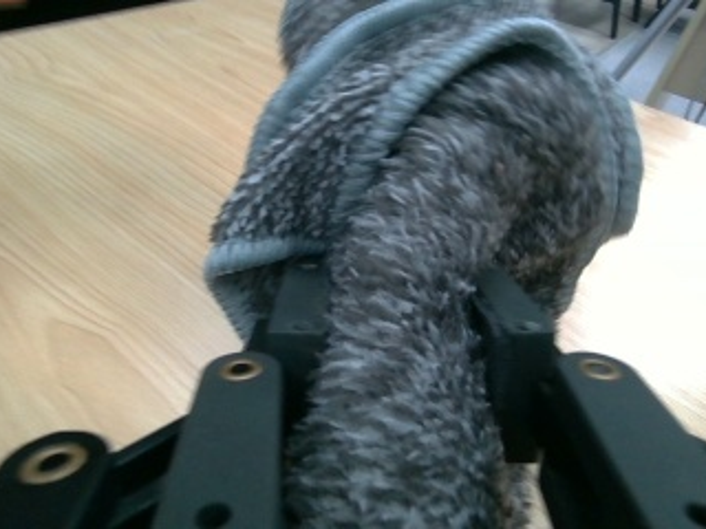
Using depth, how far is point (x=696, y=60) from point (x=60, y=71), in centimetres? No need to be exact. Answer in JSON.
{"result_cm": 146}
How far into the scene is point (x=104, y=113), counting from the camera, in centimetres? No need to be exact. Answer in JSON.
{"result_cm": 33}
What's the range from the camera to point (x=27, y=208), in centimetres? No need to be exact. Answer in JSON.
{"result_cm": 25}
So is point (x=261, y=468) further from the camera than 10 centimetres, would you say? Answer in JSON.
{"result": false}
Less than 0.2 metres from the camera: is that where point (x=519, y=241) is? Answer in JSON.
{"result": true}
